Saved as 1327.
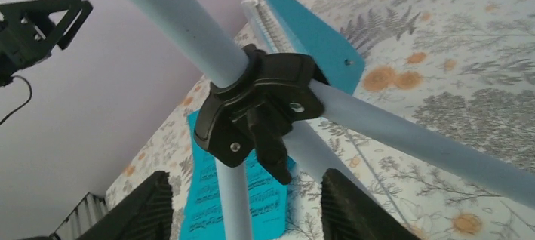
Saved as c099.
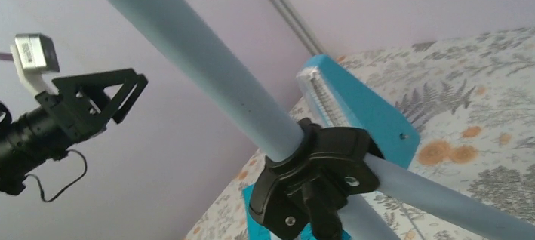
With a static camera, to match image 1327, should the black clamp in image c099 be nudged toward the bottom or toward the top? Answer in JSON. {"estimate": "toward the top"}
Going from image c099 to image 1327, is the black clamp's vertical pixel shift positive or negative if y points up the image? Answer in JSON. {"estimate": "positive"}
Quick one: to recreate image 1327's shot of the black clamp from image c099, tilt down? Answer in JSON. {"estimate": "yes"}
